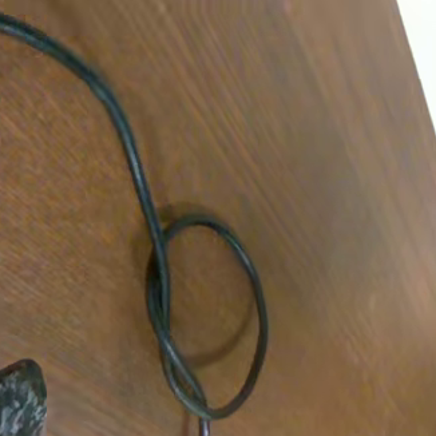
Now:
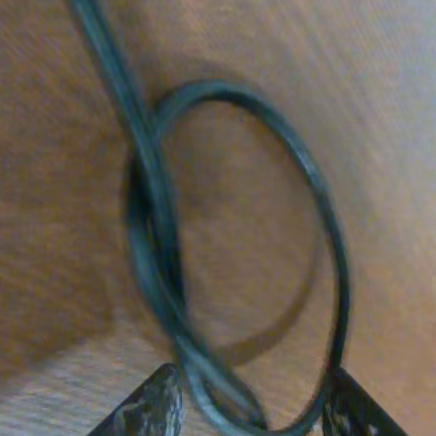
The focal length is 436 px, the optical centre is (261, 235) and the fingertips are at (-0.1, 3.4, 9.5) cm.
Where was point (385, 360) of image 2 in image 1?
[301, 393]
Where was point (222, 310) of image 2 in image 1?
[191, 335]
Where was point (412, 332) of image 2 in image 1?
[325, 377]
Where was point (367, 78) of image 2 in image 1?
[298, 213]
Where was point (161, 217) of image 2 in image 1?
[164, 281]
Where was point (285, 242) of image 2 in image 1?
[233, 303]
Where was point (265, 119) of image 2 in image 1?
[226, 235]
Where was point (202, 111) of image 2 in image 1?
[192, 229]
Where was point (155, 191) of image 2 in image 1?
[162, 270]
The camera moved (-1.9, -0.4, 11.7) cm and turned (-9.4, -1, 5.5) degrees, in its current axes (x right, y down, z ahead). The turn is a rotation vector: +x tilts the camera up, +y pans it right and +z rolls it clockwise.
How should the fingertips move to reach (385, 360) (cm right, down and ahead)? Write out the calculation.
Match in image 1: (301, 393)
Lens distortion: small
With the camera's turn undone = (301, 393) rotated by (9.4, 1, -5.5) degrees = (318, 312)
Parallax in x = 318 - 385 = -67 px
Pixels from centre = 318 - 261 = 57 px
Depth = (focal length * move right - pixels from centre * move ahead) / parallax = (436 * (-1.9) - 57 * 11.7) / (-67) = (-828.4 - 666.9) / (-67) = -1495.3 / (-67) = 22.3 cm
Right of the camera = (x - centre x) * depth / focal length = (385 - 261) * 22.3 / 436 = 6.3 cm
Down from the camera = (y - centre y) * depth / focal length = (360 - 235) * 22.3 / 436 = 6.4 cm
From the fingertips = (right, down, depth) - fingertips = (6.3, 6.4, 22.3) - (-0.1, 3.4, 9.5) = (6.4, 3.0, 12.8) cm
Would the fingertips close on that exact spot? no
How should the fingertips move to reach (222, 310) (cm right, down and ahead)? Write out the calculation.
Match in image 1: (191, 335)
Lens distortion: small
With the camera's turn undone = (191, 335) rotated by (9.4, 1, -5.5) degrees = (207, 267)
Parallax in y = 267 - 310 = -43 px
Pixels from centre = 267 - 235 = 32 px
Depth = (focal length * move down - pixels from centre * move ahead) / parallax = (436 * (-0.4) - 32 * 11.7) / (-43) = (-174.4 - 374.4) / (-43) = -548.8 / (-43) = 12.8 cm
Right of the camera = (x - centre x) * depth / focal length = (222 - 261) * 12.8 / 436 = -1.1 cm
Down from the camera = (y - centre y) * depth / focal length = (310 - 235) * 12.8 / 436 = 2.2 cm
From the fingertips = (right, down, depth) - fingertips = (-1.1, 2.2, 12.8) - (-0.1, 3.4, 9.5) = (-1.0, -1.2, 3.3) cm
Would the fingertips close on that exact spot? no
